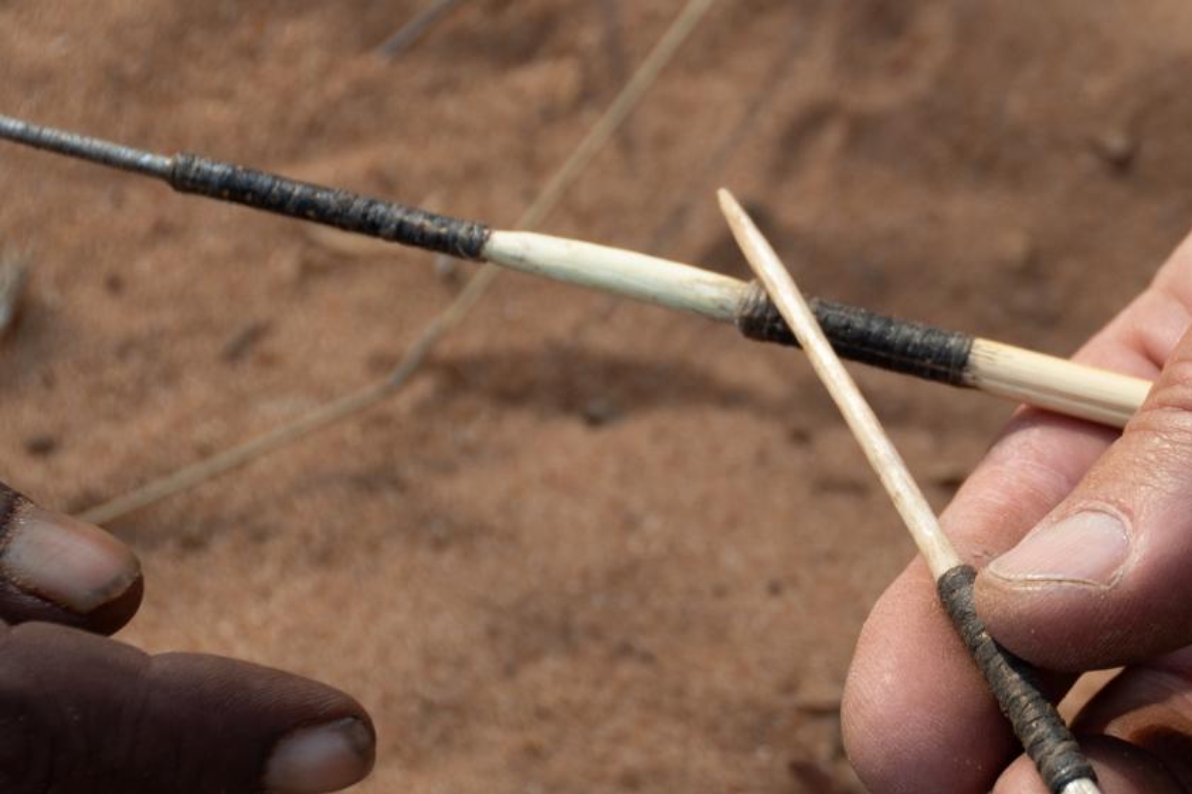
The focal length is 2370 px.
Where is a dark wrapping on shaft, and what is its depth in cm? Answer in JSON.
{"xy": [328, 206], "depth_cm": 23.5}
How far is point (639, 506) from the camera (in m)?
0.285
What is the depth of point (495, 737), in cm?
26.0
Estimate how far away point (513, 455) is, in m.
0.288
